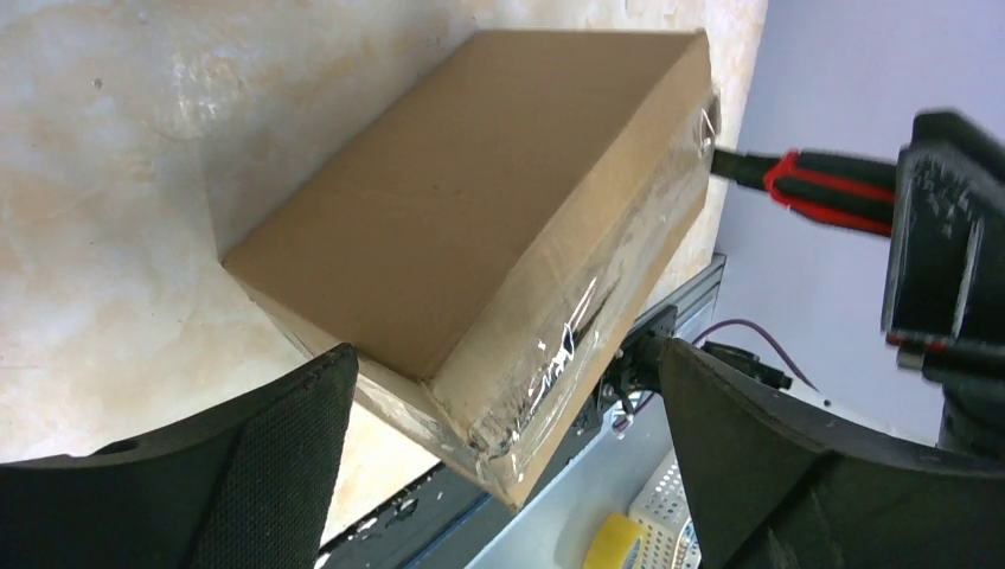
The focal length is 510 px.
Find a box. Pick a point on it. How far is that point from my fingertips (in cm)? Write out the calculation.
Where the fingertips would meet: pixel (510, 351), depth ≈ 14.9 cm
Box: pixel (469, 248), depth ≈ 15.6 cm
Ahead = object depth − fingertip depth = 15.6 − 14.9 = 0.7 cm
Right of the fingertips ≈ -1.2 cm
Down from the fingertips ≈ -3.0 cm
Total distance = √(ahead² + right² + down²) = √(0.7² + (-1.2)² + (-3.0)²) = 3.3 cm
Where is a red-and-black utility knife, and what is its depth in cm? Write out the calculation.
Location: (836, 189)
Opposite edges: (798, 212), (810, 152)
Span in pixels = √((810 − 798)² + (212 − 152)²) = 61 px
Actual span ≈ 2.6 cm
Depth = focal length × actual span / span in pixels = 510 × 2.6 / 61 = 21.7 cm
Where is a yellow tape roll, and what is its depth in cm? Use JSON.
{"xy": [619, 542], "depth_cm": 67.5}
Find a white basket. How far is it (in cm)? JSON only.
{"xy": [658, 510], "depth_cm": 76.2}
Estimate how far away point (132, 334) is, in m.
0.180
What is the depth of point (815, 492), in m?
0.075
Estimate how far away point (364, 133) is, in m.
0.227
